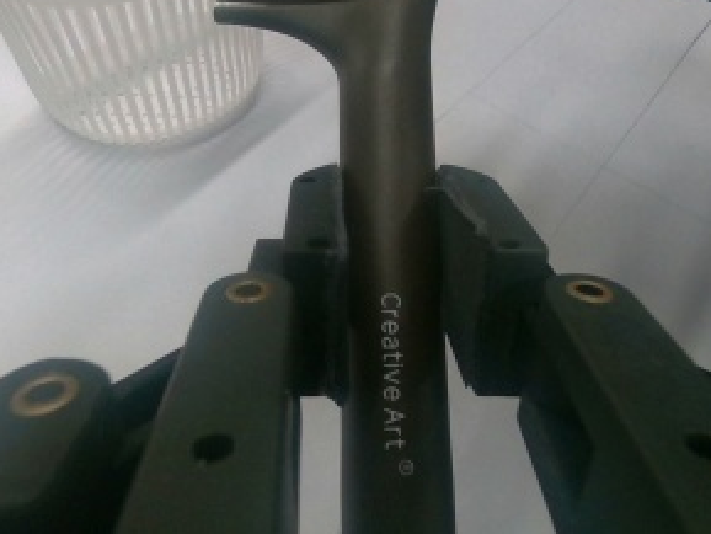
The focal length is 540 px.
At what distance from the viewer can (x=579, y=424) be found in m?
0.07

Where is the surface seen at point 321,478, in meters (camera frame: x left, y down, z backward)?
(0.012, 0.077, -0.194)

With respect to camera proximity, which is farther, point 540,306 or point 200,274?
point 200,274

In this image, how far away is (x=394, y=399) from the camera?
0.09 meters

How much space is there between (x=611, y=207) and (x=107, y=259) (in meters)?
0.26

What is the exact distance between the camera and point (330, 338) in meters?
0.09

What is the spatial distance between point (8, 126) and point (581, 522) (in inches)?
12.53

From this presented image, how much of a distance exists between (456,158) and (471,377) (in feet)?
0.74

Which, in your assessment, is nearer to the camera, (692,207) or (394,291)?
(394,291)

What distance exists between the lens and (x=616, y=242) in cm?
27.2

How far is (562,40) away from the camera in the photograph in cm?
37.8

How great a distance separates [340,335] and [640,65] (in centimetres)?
37.7

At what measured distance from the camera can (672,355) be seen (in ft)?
0.22

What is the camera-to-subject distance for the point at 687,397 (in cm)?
6.0

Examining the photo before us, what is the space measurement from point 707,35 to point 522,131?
0.695 ft

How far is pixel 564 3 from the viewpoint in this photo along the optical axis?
0.41m

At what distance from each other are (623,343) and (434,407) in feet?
0.12

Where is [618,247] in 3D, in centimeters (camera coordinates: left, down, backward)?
(-13.4, -1.0, -27.0)

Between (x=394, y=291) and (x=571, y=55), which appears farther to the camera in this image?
(x=571, y=55)

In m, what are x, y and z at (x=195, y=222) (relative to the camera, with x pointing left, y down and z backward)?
(0.076, -0.021, -0.255)

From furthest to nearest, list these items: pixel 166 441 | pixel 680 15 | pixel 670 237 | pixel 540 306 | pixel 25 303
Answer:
pixel 680 15 > pixel 670 237 > pixel 25 303 > pixel 540 306 > pixel 166 441

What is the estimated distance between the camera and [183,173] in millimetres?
272

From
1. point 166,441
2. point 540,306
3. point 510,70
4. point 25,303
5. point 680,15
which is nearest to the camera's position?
point 166,441
